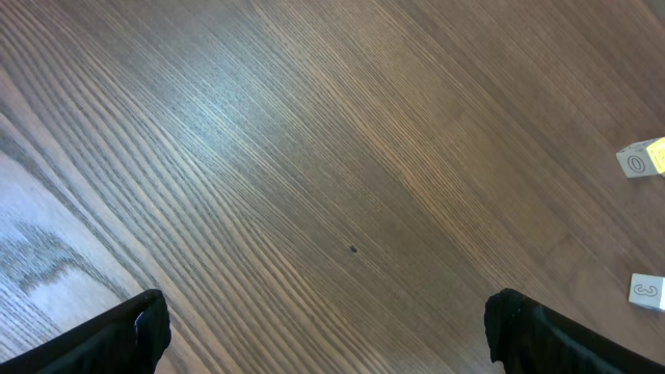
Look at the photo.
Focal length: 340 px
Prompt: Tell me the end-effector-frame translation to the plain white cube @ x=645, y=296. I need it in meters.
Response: It's 0.311 m to the right, 0.171 m down and 0.181 m forward.

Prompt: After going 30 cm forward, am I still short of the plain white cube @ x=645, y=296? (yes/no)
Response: no

